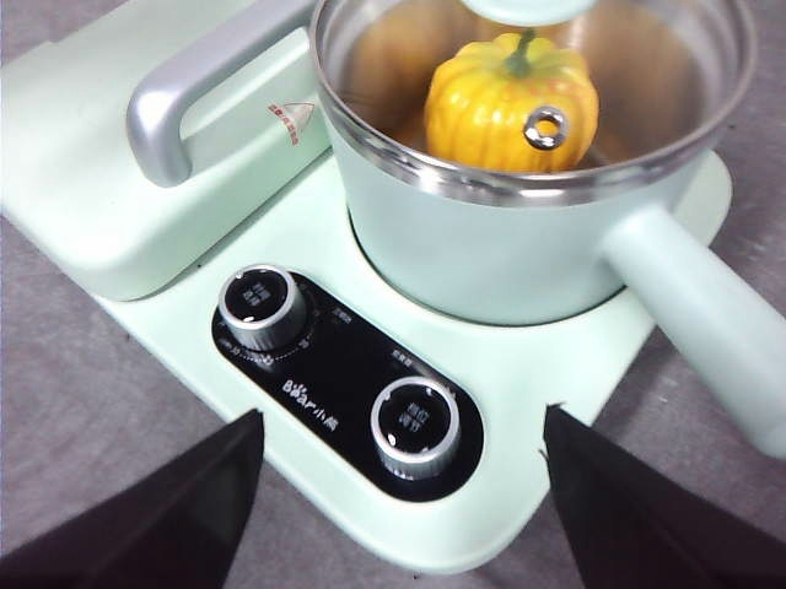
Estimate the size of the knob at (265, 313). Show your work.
Real span ≈ 3.7 cm
Edge pixels: (243, 268), (281, 345)
Span in the image = √((281 − 243)² + (345 − 268)²) = 86 px
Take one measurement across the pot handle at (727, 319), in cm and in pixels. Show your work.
Real span ≈ 2.8 cm
Edge pixels: (683, 355), (758, 296)
Span in the image = √((758 − 683)² + (355 − 296)²) = 95 px
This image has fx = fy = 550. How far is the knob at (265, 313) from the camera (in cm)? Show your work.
Distance = focal length × real span ÷ span in the image = 550 × 3.7 ÷ 86 = 23.7 cm
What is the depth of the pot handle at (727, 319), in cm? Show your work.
Distance = focal length × real span ÷ span in the image = 550 × 2.8 ÷ 95 = 16.2 cm
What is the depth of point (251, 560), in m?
0.25
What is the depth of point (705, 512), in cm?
7.9
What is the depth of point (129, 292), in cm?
25.2
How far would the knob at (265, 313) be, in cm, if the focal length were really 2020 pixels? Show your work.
Distance = focal length × real span ÷ span in the image = 2020 × 3.7 ÷ 86 = 86.9 cm
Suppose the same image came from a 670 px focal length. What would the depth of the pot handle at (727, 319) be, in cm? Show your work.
Distance = focal length × real span ÷ span in the image = 670 × 2.8 ÷ 95 = 19.7 cm
